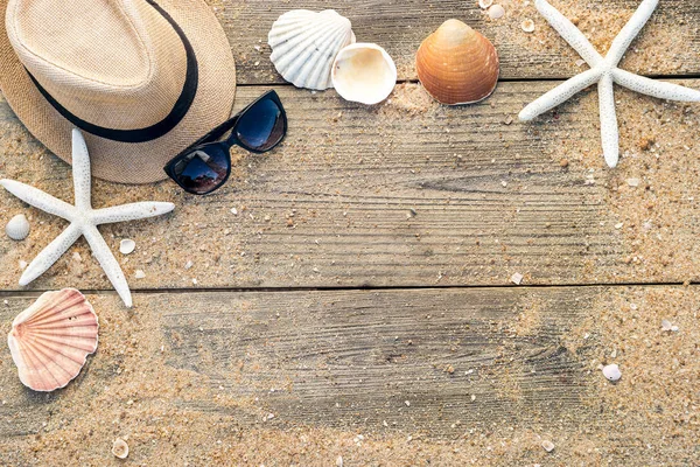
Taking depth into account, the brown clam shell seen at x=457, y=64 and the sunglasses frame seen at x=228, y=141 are 0.251m apart.
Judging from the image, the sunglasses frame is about 0.139m long.
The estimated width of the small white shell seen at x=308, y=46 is 0.088m.
